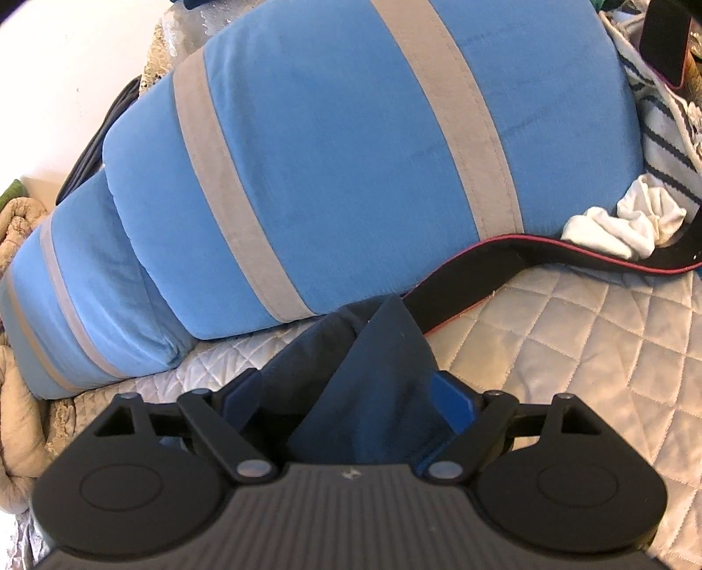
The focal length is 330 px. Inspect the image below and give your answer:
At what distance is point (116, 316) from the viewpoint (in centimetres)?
38.2

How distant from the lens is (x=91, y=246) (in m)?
0.358

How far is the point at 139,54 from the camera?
0.425 m

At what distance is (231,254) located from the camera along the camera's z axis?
0.311m

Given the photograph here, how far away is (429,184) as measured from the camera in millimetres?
243

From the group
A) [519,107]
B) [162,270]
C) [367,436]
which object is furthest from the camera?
[162,270]

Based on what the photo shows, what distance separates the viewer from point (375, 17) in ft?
0.625

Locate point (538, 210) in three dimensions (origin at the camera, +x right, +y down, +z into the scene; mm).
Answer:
(155, -72, 233)

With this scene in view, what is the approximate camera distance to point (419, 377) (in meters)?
0.177

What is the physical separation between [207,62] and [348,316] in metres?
0.280

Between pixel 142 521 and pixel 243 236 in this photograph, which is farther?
pixel 243 236

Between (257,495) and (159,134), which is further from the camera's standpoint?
(159,134)

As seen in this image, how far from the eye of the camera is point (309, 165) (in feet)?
0.835

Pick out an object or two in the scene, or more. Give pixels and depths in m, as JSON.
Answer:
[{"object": "garment", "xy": [377, 368], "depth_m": 0.179}, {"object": "white cloth", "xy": [623, 223], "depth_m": 0.195}, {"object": "quilted bed cover", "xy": [592, 333], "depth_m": 0.189}]

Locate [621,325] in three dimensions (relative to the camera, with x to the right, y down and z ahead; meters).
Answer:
(0.199, 0.020, 0.181)

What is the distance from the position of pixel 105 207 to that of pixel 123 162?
97mm

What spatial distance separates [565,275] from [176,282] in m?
0.406

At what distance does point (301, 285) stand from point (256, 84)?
19.4 cm
